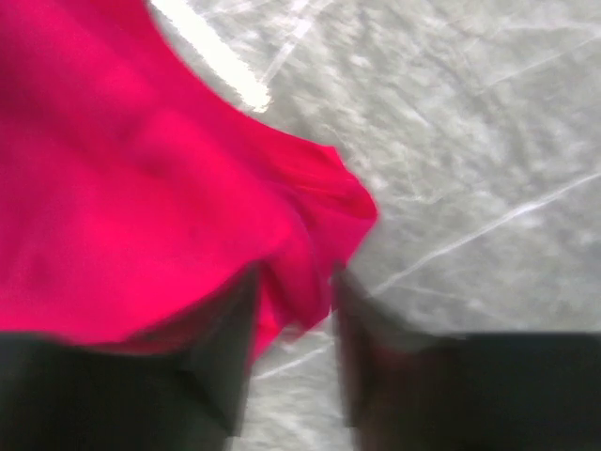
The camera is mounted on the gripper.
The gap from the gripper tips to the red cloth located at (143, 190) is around 10.9cm.
